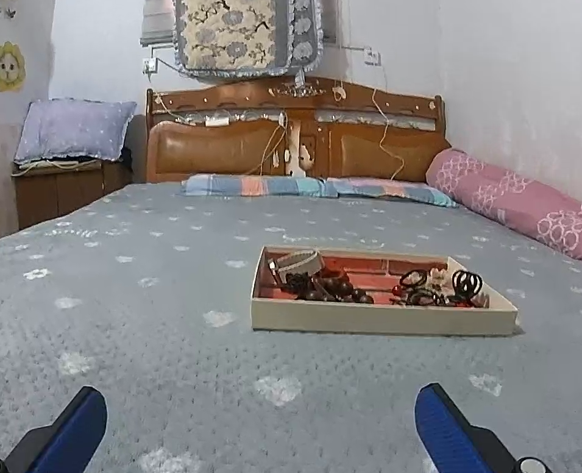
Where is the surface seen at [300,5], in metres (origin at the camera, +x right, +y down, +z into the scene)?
(0.083, -1.381, 1.939)

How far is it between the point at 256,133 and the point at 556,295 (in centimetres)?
175.3

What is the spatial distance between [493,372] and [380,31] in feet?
7.563

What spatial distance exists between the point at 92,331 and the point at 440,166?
190.4 centimetres

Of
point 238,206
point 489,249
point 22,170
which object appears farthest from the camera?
point 22,170

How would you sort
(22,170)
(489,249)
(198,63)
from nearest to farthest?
1. (489,249)
2. (22,170)
3. (198,63)

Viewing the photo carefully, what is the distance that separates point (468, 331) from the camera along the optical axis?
40.3cm

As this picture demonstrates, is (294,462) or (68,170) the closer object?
(294,462)

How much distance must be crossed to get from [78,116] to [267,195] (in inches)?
46.93

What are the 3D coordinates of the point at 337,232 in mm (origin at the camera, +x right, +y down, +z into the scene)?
(118, -11, 949)

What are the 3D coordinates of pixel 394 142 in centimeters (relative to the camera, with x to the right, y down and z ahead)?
(59.9, -54.7, 208.2)

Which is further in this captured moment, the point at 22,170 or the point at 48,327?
the point at 22,170

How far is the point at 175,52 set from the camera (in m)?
1.981

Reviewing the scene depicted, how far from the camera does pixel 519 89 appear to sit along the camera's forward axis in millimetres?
1429

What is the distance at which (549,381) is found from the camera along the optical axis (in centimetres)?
30.2

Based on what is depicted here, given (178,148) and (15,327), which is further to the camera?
(178,148)

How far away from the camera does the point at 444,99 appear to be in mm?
2183

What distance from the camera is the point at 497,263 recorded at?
74.3 cm

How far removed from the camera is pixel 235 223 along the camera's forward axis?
3.350 ft

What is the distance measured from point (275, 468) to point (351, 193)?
157.9cm

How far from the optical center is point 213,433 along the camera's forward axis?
234mm

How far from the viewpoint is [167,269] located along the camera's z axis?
58.6 centimetres

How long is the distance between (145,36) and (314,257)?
2.137m
